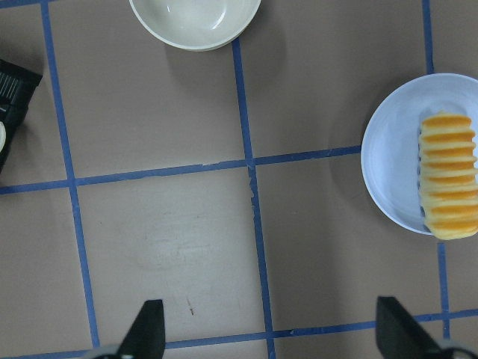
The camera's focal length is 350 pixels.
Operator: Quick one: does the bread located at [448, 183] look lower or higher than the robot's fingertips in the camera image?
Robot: Higher.
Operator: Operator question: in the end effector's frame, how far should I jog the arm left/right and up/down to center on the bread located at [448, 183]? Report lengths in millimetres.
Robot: Right 227 millimetres; up 27 millimetres.
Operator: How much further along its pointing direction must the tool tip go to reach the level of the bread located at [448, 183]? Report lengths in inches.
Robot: 10 inches.
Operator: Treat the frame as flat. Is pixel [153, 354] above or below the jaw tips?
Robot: Below.
